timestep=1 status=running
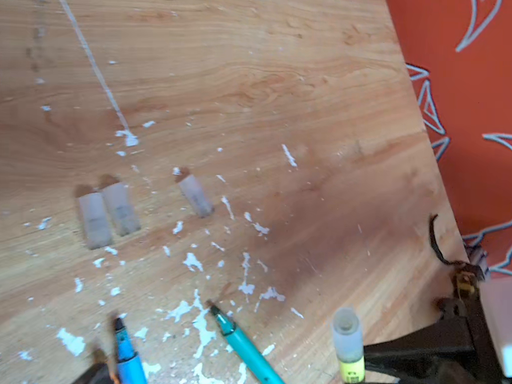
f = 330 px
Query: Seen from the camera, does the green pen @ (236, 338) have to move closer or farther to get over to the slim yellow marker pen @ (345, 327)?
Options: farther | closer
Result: closer
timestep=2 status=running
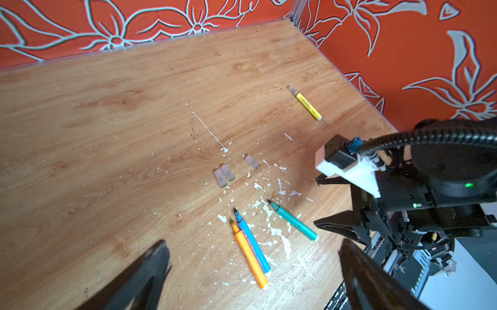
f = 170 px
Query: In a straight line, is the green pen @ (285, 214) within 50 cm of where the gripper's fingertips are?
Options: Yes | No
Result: Yes
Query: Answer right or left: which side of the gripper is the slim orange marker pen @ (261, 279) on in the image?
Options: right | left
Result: right
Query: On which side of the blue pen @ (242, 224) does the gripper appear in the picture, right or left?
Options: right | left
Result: right
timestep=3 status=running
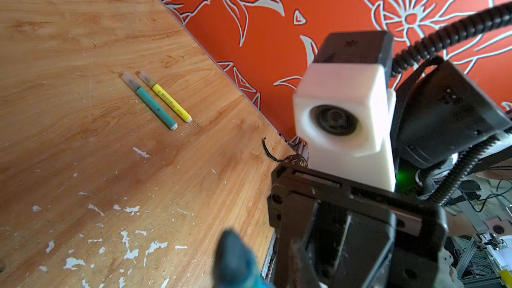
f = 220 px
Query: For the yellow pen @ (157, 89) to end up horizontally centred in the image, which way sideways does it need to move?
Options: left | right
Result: right
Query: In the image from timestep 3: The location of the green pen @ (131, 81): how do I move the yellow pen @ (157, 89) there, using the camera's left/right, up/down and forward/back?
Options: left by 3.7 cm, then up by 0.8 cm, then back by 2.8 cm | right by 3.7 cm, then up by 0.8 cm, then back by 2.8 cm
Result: left by 3.7 cm, then up by 0.8 cm, then back by 2.8 cm
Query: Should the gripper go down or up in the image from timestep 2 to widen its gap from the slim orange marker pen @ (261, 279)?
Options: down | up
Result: up
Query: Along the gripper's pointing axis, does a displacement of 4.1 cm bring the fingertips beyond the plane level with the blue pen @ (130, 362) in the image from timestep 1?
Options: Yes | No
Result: No
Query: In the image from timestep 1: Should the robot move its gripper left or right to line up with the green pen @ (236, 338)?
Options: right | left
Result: left
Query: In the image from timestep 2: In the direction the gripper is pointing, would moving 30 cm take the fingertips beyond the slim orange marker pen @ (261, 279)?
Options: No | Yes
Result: Yes
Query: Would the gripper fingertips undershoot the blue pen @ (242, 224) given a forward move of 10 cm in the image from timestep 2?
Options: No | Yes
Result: Yes
